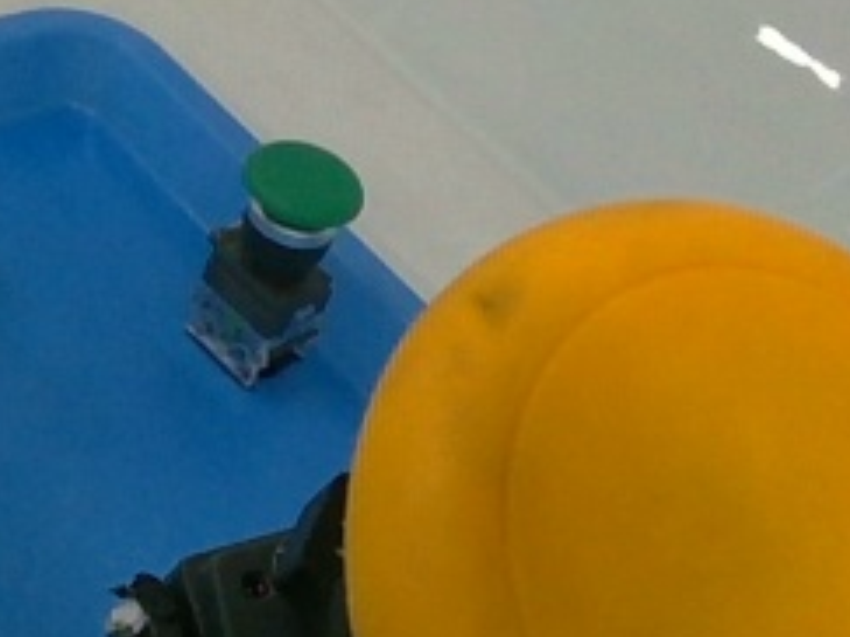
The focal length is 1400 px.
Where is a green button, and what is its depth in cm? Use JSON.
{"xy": [299, 183], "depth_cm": 42.2}
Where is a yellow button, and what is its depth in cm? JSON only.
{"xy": [718, 603], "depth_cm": 6.2}
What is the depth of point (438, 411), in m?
0.065
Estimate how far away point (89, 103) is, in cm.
53.4
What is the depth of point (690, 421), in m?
0.066
